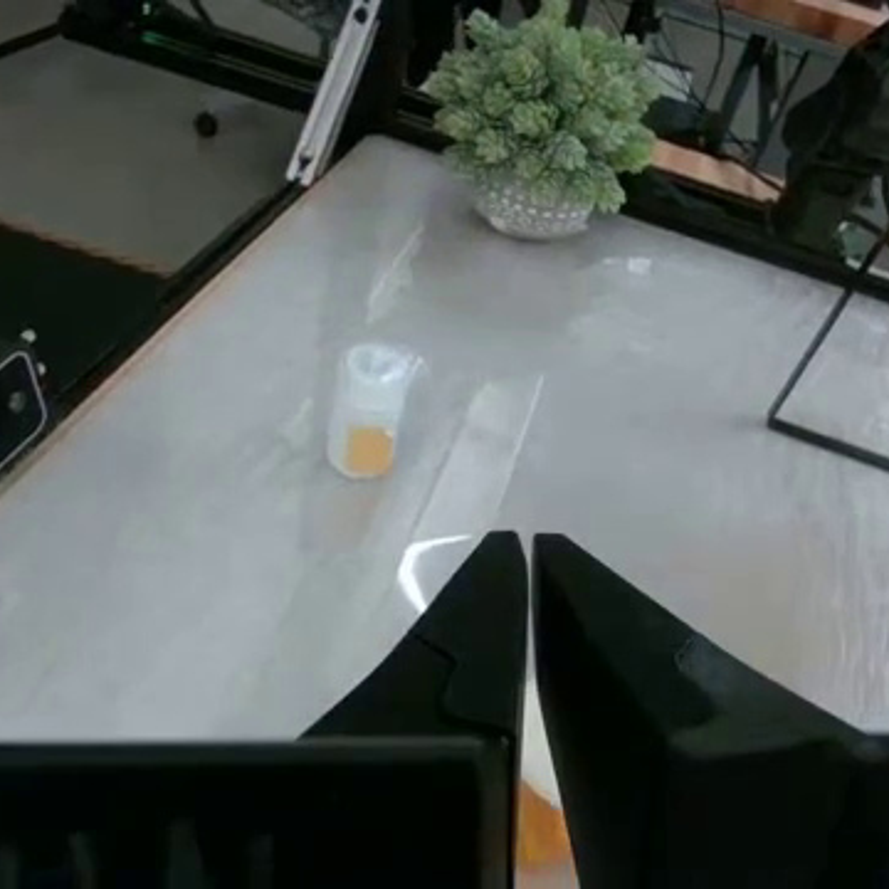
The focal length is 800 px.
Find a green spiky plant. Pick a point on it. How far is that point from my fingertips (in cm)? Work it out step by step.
Where the fingertips would meet: at (545, 576), depth ≈ 10.9 cm
Green spiky plant: at (546, 95), depth ≈ 49.5 cm
Forward = object depth - fingertip depth = 49.5 - 10.9 = 38.6 cm
Right of the fingertips ≈ 3.9 cm
Down from the fingertips ≈ -23.3 cm
Straight-line distance = √(forward² + right² + down²) = √(38.6² + 3.9² + (-23.3)²) = 45.3 cm
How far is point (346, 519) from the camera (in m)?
0.367
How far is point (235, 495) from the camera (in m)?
0.363
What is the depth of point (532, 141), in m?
0.498
